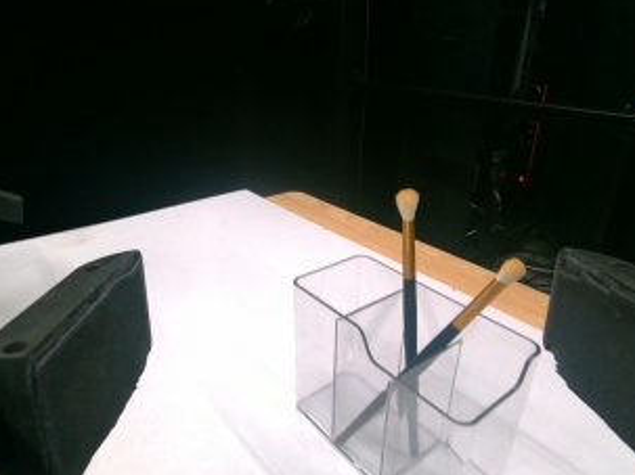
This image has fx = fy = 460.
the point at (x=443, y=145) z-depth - 1.63 metres
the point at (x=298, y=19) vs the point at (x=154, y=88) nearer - The point at (x=154, y=88)
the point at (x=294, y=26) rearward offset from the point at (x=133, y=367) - 1.37 metres
